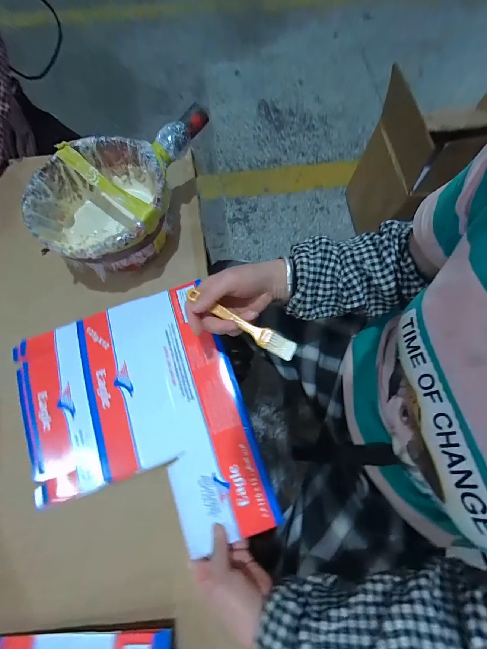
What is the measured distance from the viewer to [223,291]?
0.31m

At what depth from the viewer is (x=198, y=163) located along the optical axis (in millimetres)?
1403

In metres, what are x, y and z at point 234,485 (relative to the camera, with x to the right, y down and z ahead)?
(-0.012, 0.199, 0.336)

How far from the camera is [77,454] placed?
1.179 feet

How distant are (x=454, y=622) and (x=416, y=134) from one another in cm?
148.9

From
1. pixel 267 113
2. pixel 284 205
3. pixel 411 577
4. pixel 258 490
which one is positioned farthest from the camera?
pixel 267 113

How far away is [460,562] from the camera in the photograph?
0.26 metres

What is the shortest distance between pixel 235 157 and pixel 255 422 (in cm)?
137.7

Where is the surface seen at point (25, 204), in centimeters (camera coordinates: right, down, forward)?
(-29.9, -16.5, 37.2)

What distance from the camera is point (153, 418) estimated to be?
366mm

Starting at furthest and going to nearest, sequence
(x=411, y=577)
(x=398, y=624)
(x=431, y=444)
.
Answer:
(x=411, y=577)
(x=398, y=624)
(x=431, y=444)

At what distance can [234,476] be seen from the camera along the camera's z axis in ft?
1.11

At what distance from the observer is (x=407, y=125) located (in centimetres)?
108.8

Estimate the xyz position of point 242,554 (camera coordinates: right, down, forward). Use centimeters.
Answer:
(-0.1, 27.9, 32.9)

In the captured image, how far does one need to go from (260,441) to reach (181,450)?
0.81m

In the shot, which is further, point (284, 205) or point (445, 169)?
point (284, 205)

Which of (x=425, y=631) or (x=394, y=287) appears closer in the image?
(x=425, y=631)

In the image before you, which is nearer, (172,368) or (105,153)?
(172,368)

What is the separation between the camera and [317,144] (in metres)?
1.48

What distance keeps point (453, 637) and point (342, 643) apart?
9.0 centimetres

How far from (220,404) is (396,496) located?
10.08 inches

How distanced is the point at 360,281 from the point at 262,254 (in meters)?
0.99

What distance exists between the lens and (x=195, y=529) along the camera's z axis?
0.33 meters
